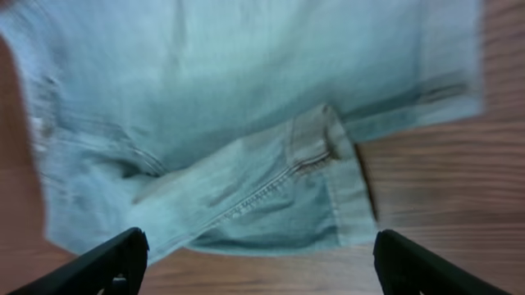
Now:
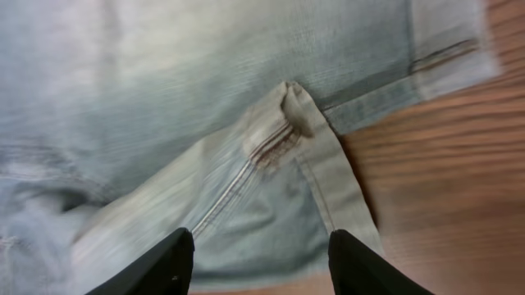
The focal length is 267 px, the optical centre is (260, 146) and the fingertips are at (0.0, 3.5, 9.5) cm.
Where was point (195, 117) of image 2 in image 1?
[238, 115]
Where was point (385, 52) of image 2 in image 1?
[396, 84]
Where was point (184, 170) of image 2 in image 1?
[226, 161]
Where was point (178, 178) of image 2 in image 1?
[221, 166]
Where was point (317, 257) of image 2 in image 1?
[325, 237]
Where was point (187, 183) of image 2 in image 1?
[228, 170]
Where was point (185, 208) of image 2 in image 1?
[225, 190]
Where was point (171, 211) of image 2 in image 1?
[212, 190]
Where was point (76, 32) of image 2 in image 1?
[150, 36]
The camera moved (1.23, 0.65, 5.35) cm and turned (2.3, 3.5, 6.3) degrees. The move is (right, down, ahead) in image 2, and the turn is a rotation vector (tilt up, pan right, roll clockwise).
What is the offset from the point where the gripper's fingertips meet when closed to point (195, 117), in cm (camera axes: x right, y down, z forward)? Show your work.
Match in image 1: (238, 115)
Lens distortion: small
Without the rotation = (238, 115) rotated by (-2.3, -3.5, -6.3) degrees = (219, 129)
Parallax in x = 219 - 195 = 24 px
Pixels from centre = 219 - 260 = -41 px
Depth = (focal length * move right - pixels from centre * move ahead) / parallax = (267 * 1.23 - (-41) * 5.35) / 24 = (328.41 - (-219.35)) / 24 = 547.76 / 24 = 22.8 cm
Right of the camera = (x - centre x) * depth / focal length = (195 - 260) * 22.8 / 267 = -5.6 cm
Down from the camera = (y - centre y) * depth / focal length = (117 - 146) * 22.8 / 267 = -2.5 cm
From the fingertips = (right, down, depth) - fingertips = (-5.6, -2.5, 22.8) - (0.0, 3.5, 9.5) = (-5.6, -6.0, 13.3) cm
Would closing now pinch that exact spot? no
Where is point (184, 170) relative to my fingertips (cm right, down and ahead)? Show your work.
Match in image 1: (226, 161)
Lens distortion: small
Without the rotation = (226, 161) rotated by (-2.3, -3.5, -6.3) degrees = (212, 177)
Parallax in x = 212 - 184 = 28 px
Pixels from centre = 212 - 260 = -48 px
Depth = (focal length * move right - pixels from centre * move ahead) / parallax = (267 * 1.23 - (-48) * 5.35) / 28 = (328.41 - (-256.8)) / 28 = 585.21 / 28 = 20.9 cm
Right of the camera = (x - centre x) * depth / focal length = (184 - 260) * 20.9 / 267 = -5.9 cm
Down from the camera = (y - centre y) * depth / focal length = (170 - 146) * 20.9 / 267 = 1.9 cm
From the fingertips = (right, down, depth) - fingertips = (-5.9, 1.9, 20.9) - (0.0, 3.5, 9.5) = (-5.9, -1.6, 11.4) cm
Would closing now pinch that exact spot? no
